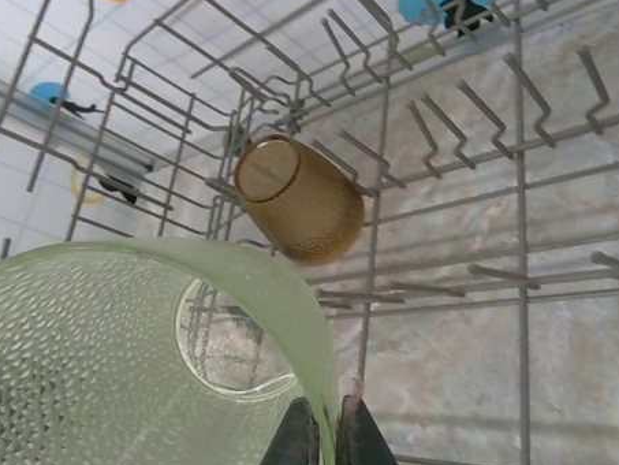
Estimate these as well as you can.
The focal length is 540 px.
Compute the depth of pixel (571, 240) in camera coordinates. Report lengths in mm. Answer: 312 mm
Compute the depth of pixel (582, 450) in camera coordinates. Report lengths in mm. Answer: 271 mm
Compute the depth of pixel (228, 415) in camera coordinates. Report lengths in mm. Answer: 162 mm
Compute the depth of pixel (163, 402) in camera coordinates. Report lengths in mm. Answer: 149 mm
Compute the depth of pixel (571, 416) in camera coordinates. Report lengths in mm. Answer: 281 mm
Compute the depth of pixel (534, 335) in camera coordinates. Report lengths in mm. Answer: 310 mm
